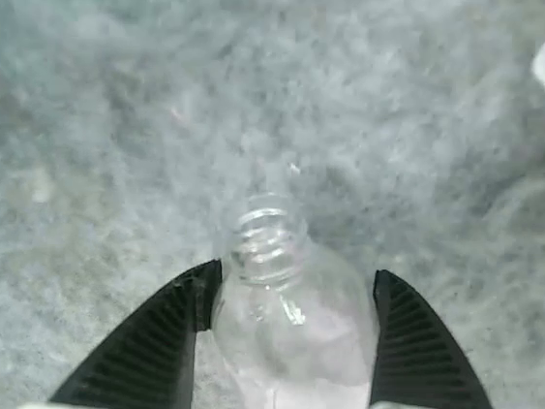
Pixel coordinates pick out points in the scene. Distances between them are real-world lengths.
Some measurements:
Operator: Any idea how far point (432,268) is from point (382,158)? Tell me briefly.
Robot: Roughly 4.0 centimeters.
Operator: please estimate depth for point (39,161)
Answer in a sentence.
Robot: It's about 12.1 centimeters away.
Operator: How far is point (29,212) from where the picture was taken? Tell me briefly.
Robot: Approximately 13.0 centimeters.
Operator: Roughly how far is point (30,156) from point (29,212) in the actual scene? Answer in a sentence.
Robot: It's about 1.9 centimeters.
Operator: What is the depth value of point (360,173)? Tell me briefly.
Robot: Estimated at 11.7 centimeters.
Operator: Work out how far point (382,158) is from the camera's viewpoint. Tell me briefly.
Robot: Somewhere near 11.5 centimeters.
Operator: How far away from the viewer does point (30,156) sit? Answer in a sentence.
Robot: I'd say 12.1 centimeters.
Operator: What's the camera depth reading for point (268,275)? Tell me briefly.
Robot: Close to 12.0 centimeters.
